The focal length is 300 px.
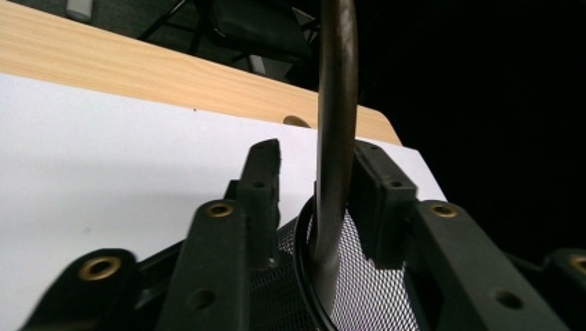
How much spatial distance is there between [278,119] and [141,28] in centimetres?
115.8

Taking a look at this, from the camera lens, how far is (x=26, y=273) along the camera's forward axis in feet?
0.487

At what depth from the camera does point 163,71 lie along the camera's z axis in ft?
0.986

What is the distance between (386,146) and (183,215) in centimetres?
32.5

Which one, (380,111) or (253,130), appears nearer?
(253,130)

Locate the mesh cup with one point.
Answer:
(373, 290)

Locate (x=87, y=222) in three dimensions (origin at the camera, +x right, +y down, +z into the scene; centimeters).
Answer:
(-12.1, 3.4, 17.5)

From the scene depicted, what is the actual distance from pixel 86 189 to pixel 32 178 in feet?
0.087

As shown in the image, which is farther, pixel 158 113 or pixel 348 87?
pixel 158 113

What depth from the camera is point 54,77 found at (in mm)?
229

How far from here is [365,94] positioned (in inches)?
54.26

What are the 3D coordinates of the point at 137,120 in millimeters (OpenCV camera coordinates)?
(-120, -35, 231)

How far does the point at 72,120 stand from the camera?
0.660ft

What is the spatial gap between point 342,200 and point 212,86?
0.929ft

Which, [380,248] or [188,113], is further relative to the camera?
[188,113]

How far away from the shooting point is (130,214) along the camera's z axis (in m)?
0.191

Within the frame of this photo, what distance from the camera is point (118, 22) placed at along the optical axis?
1162 mm

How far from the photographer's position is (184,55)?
33.2 cm
